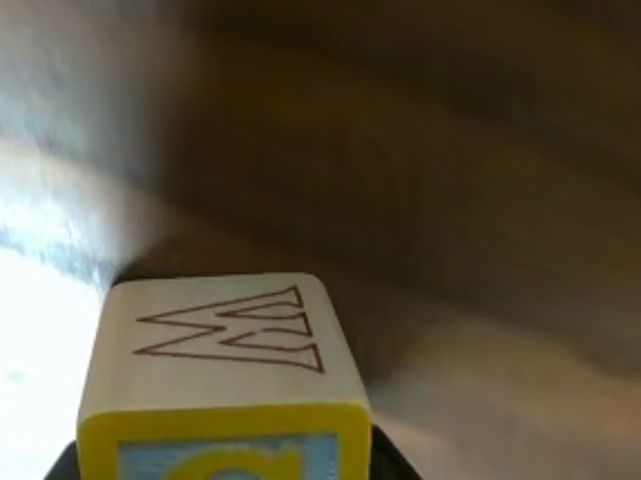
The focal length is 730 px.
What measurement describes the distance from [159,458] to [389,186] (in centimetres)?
4.5

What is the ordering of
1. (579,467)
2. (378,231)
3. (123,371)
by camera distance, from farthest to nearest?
(579,467)
(378,231)
(123,371)

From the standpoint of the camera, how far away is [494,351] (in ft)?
0.360

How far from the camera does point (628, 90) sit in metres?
0.097

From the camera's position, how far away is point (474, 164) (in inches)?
3.84

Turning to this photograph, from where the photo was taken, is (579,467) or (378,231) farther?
(579,467)

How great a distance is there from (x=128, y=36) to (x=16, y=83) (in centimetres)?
1.5

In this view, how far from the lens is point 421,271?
0.103 metres

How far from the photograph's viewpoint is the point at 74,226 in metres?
0.093

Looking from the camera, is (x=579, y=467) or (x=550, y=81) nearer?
(x=550, y=81)

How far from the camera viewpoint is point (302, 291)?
0.315ft

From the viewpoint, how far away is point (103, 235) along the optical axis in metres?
0.094

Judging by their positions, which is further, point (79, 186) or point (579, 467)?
point (579, 467)

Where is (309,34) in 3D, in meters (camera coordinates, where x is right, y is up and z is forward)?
(-0.002, 0.025, 0.088)

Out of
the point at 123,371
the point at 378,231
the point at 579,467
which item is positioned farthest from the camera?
the point at 579,467

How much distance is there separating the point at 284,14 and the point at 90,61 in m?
0.024

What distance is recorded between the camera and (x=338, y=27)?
0.288 ft

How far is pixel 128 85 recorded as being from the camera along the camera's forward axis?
0.284ft

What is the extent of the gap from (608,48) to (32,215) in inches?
2.96

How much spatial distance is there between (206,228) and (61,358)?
0.096 ft

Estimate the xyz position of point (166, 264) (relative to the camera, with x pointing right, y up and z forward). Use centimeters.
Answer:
(-2.1, -0.3, 9.7)

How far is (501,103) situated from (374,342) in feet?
0.121

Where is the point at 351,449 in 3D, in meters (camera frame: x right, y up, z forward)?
(0.003, -0.022, 0.078)
